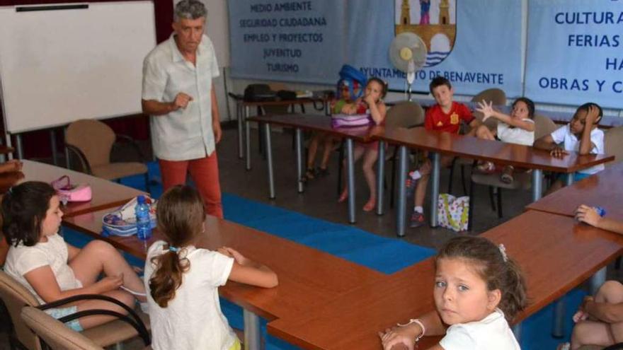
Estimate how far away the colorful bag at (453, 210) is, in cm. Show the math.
Edges: (453, 195), (453, 231)
Physical span ~ 25.3 cm
Apparent span = 231 - 195 = 36 px
Focal length ~ 690 px
Depth = focal length * physical span / apparent span = 690 * 25.3 / 36 = 484.9 cm
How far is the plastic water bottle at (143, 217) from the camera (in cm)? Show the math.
Edges: (141, 194), (145, 240)
Physical span ~ 18.9 cm
Apparent span = sqrt((145 - 141)**2 + (240 - 194)**2) = 46 px
Depth = focal length * physical span / apparent span = 690 * 18.9 / 46 = 283.5 cm
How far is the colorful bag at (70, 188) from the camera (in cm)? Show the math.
Edges: (53, 187), (90, 187)
Physical span ~ 18.3 cm
Apparent span = 90 - 53 = 37 px
Depth = focal length * physical span / apparent span = 690 * 18.3 / 37 = 341.3 cm
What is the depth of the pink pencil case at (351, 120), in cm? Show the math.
Edges: (331, 121), (371, 120)
Physical span ~ 31.1 cm
Apparent span = sqrt((371 - 331)**2 + (121 - 120)**2) = 40 px
Depth = focal length * physical span / apparent span = 690 * 31.1 / 40 = 536.5 cm
